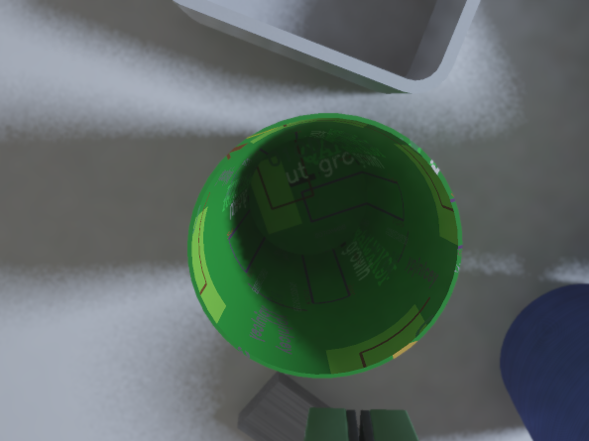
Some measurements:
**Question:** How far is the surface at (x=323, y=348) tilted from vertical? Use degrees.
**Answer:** 7

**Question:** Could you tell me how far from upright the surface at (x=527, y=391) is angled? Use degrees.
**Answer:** 6

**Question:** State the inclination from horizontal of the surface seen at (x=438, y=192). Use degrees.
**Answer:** 83

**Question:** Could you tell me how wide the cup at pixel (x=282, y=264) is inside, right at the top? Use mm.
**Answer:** 63

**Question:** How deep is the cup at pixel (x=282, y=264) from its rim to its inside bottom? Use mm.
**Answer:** 73

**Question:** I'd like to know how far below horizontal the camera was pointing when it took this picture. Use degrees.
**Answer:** 77

